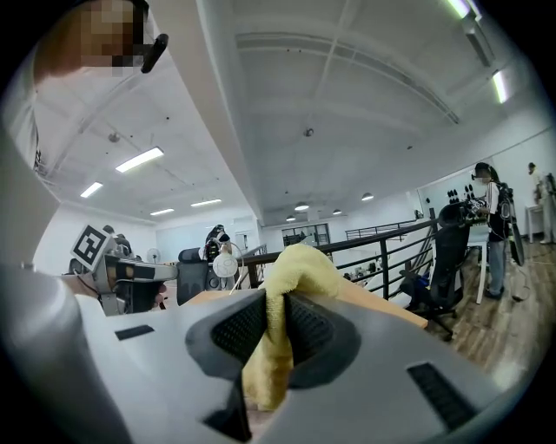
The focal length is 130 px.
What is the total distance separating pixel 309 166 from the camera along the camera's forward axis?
4202 millimetres

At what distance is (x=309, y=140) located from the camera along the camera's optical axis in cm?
302.8

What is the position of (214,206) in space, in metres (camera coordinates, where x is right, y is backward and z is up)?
(-2.808, -5.464, 0.796)

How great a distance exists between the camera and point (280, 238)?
7.73m

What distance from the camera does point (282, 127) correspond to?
252.9cm

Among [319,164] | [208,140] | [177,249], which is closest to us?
[208,140]

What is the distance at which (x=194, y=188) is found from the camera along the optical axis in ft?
14.80

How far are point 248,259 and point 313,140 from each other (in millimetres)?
3375

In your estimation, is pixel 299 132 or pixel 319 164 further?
pixel 319 164

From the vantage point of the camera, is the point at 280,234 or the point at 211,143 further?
the point at 280,234

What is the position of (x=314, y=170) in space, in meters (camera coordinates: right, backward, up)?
(1.317, -4.439, 1.963)

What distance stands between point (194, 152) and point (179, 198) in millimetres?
3031

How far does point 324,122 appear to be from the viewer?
2.45 meters

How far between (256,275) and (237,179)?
1519 mm

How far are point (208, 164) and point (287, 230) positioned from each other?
519.0 centimetres

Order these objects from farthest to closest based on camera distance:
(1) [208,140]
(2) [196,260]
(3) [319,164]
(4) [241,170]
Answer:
(3) [319,164], (1) [208,140], (4) [241,170], (2) [196,260]

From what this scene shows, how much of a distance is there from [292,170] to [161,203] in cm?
586.1

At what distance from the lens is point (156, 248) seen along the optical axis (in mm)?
4845

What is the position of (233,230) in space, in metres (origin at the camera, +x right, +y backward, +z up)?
(-1.886, -5.430, -0.237)

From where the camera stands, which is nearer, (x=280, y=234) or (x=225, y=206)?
(x=225, y=206)

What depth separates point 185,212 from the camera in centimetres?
526.1

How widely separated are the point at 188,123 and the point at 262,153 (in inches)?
76.32

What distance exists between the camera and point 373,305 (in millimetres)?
481
